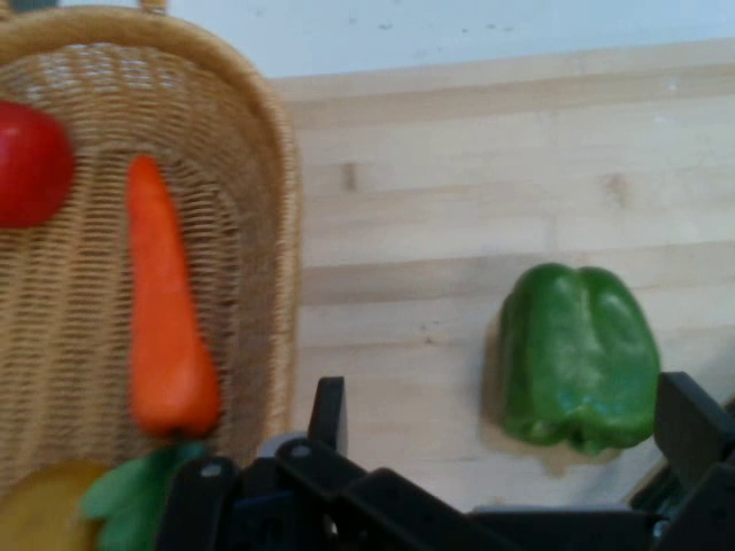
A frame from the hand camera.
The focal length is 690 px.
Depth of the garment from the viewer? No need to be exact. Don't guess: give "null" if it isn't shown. null
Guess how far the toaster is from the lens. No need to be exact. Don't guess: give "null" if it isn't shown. null
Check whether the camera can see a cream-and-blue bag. no
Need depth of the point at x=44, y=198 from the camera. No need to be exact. The point at x=44, y=198 lies at roughly 15 inches from the camera.
